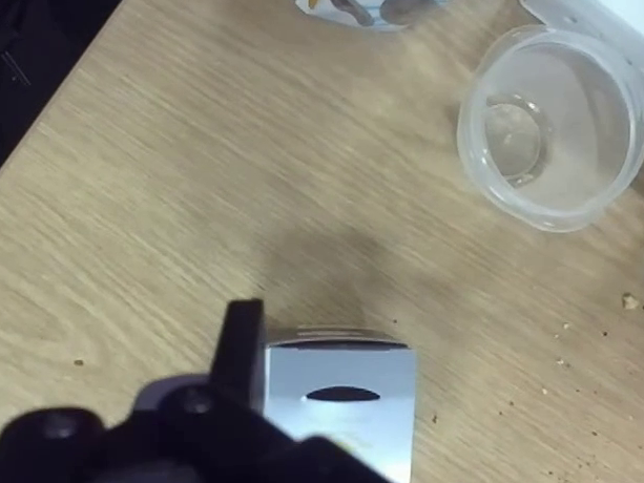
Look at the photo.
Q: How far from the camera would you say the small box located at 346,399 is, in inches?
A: 13 in
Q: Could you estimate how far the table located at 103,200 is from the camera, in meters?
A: 0.39 m
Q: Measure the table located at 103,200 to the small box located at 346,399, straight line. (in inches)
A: 6 in
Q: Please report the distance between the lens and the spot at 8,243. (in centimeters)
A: 38 cm
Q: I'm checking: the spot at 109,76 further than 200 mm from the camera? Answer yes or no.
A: yes
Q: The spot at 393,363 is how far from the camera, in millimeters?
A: 337 mm
